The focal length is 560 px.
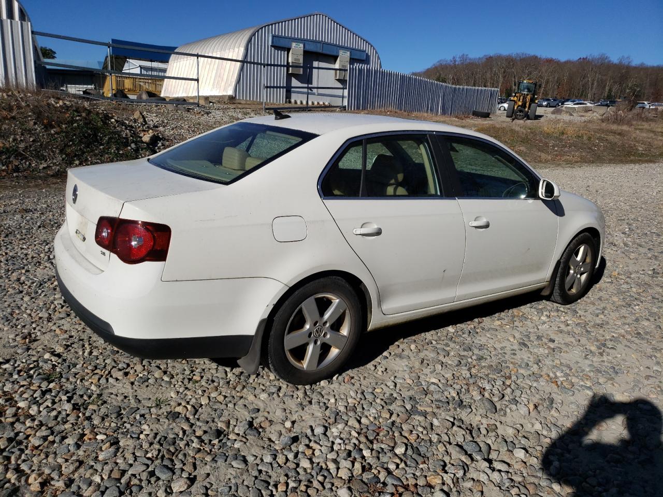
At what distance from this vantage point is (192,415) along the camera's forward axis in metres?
3.23

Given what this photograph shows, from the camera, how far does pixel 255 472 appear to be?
9.12ft

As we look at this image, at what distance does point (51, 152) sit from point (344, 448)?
33.9 feet

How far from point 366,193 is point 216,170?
0.98 m

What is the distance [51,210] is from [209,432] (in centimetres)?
613

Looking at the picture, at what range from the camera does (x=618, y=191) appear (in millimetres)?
13148

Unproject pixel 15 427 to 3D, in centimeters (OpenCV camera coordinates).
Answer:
(-168, 95, 299)

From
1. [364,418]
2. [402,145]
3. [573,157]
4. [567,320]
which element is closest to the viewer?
[364,418]

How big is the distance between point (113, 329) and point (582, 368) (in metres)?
3.23

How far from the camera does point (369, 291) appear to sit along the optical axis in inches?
144

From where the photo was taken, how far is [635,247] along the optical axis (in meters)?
7.72

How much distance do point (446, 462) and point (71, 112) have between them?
1208 centimetres

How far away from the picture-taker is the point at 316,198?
3402mm

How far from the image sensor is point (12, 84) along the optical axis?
1324 centimetres

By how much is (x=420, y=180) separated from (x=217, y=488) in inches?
96.3

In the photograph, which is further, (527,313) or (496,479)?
(527,313)

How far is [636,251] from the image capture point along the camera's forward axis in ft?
24.6

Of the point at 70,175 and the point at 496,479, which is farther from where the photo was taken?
the point at 70,175

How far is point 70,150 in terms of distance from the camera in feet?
37.3

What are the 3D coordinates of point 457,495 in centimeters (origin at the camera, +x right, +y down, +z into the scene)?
(61, 119, 271)

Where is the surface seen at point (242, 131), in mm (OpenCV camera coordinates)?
(-652, -861, 4121)

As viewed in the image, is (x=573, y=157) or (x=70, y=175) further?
(x=573, y=157)

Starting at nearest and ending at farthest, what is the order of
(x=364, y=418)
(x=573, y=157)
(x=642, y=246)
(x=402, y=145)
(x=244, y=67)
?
(x=364, y=418) < (x=402, y=145) < (x=642, y=246) < (x=573, y=157) < (x=244, y=67)
